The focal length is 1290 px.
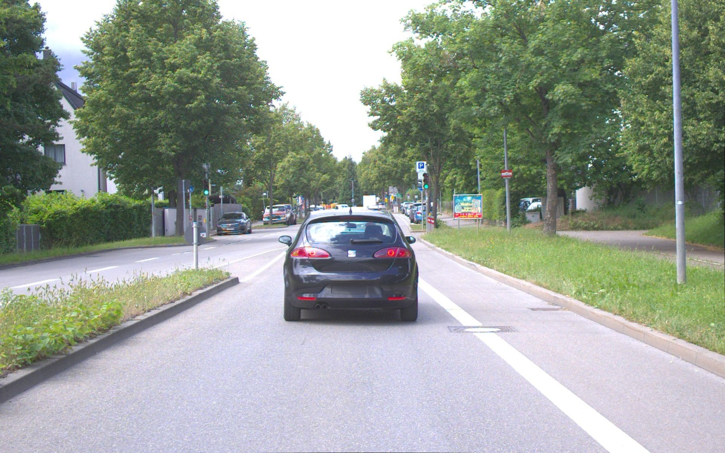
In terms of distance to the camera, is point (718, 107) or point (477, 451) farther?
point (718, 107)

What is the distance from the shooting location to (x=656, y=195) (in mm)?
67946

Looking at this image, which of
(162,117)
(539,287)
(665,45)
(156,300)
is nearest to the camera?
(156,300)

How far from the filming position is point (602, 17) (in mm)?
42586

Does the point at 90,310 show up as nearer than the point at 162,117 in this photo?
Yes

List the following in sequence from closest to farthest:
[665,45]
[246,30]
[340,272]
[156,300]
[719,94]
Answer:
[340,272] → [156,300] → [719,94] → [665,45] → [246,30]

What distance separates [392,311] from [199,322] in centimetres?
264

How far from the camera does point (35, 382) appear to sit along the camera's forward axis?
34.0 feet

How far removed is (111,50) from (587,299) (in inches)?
1703

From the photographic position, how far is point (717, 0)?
3840 cm

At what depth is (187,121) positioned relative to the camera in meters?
56.8

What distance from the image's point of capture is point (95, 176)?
77.3 m

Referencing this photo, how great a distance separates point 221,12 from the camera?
59.2 m

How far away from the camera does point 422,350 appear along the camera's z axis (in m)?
13.6

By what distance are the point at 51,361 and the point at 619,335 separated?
698cm

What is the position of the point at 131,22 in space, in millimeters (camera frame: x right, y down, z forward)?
(-10364, -8981, 58660)

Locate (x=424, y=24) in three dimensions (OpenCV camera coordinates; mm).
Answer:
(2245, -6880, 45397)

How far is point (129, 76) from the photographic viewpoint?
191 feet

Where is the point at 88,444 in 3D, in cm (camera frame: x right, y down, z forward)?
(-175, 143, 836)

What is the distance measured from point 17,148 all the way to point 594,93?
21024 millimetres

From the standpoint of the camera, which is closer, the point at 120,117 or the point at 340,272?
the point at 340,272

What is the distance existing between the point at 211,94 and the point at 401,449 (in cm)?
4862

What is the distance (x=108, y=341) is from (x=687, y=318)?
643 cm
